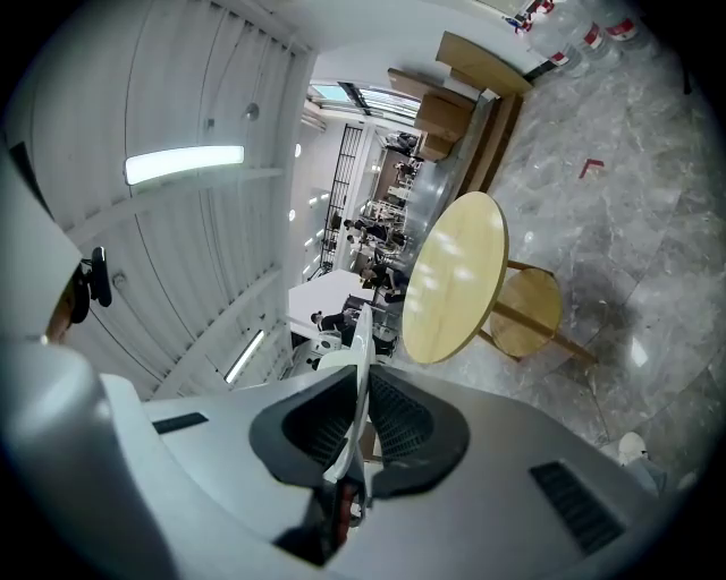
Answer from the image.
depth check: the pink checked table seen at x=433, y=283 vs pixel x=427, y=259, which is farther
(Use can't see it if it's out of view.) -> can't see it
Is the camera more than 1 meter away from the table seen at x=454, y=279? (yes/no)
(Use can't see it if it's out of view.) -> No
Given 0.2 meters, is pixel x=483, y=249 nearer the camera than that? (yes/no) -> No
Report the point-to-point distance between pixel x=266, y=281 and pixel x=293, y=327. In metres, please. -> 2.07 meters
